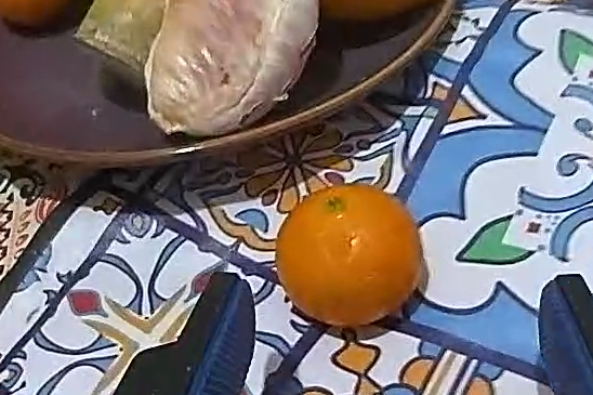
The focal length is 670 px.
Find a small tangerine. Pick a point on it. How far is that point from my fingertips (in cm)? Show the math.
Where the fingertips would meet: at (396, 315), depth ≈ 12.9 cm
Small tangerine: at (350, 258), depth ≈ 14.2 cm
Forward = object depth − fingertip depth = 14.2 − 12.9 = 1.3 cm
Right of the fingertips ≈ -1.0 cm
Down from the fingertips ≈ -0.9 cm
Distance = √(forward² + right² + down²) = √(1.3² + (-1.0)² + (-0.9)²) = 1.9 cm
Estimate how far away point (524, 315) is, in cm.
14.9
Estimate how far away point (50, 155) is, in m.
0.163
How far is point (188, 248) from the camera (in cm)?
17.3
